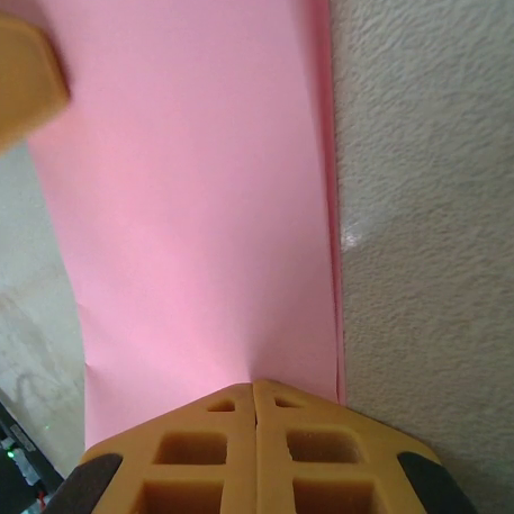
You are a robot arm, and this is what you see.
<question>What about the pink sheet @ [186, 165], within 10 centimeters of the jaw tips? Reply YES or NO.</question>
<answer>YES</answer>
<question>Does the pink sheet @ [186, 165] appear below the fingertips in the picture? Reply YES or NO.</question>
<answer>NO</answer>
